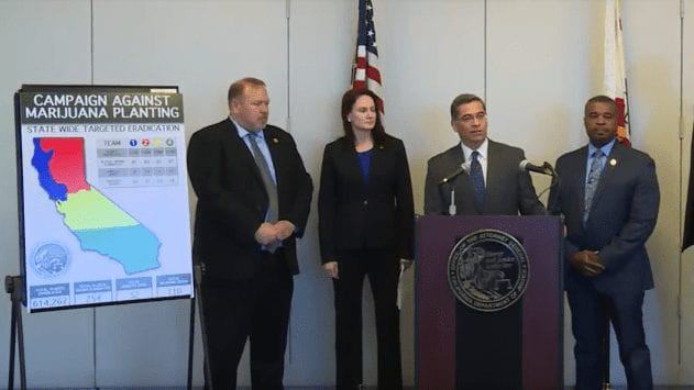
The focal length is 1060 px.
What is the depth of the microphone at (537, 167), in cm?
423.8
